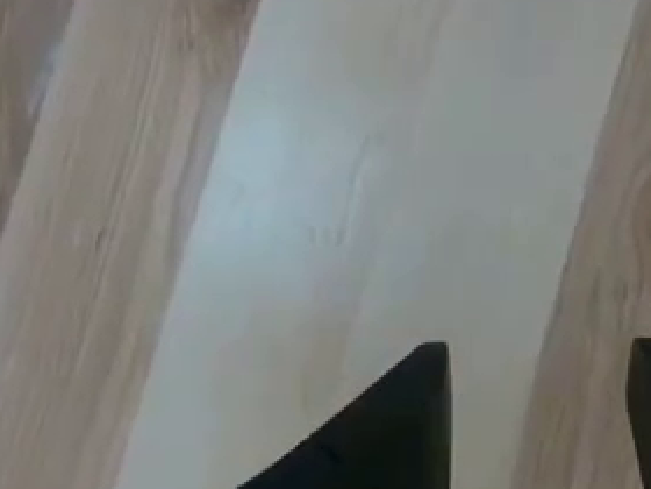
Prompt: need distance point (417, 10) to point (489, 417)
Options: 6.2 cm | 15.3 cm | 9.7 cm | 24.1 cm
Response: 9.7 cm

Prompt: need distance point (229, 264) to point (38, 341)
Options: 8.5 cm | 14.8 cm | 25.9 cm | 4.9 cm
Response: 4.9 cm

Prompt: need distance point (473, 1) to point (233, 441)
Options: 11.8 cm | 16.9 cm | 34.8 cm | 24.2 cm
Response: 11.8 cm

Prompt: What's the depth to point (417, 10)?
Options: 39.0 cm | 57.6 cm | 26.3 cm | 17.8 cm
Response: 17.8 cm

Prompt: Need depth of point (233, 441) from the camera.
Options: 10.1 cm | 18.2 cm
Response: 18.2 cm

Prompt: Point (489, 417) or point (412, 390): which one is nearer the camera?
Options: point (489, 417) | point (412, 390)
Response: point (412, 390)

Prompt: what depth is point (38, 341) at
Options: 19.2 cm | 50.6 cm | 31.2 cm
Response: 19.2 cm

